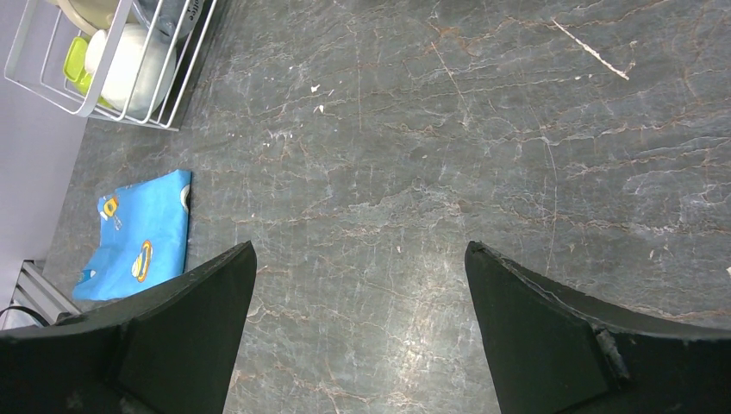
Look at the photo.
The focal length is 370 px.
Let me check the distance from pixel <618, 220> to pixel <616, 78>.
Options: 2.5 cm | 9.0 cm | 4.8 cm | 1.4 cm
9.0 cm
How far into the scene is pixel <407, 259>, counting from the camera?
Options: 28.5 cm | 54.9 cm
28.5 cm
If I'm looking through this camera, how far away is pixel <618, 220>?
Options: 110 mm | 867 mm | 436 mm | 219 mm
219 mm
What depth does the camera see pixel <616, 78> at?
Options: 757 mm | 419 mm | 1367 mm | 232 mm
232 mm
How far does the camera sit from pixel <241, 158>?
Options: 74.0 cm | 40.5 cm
40.5 cm
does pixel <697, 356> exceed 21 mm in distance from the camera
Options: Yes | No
Yes
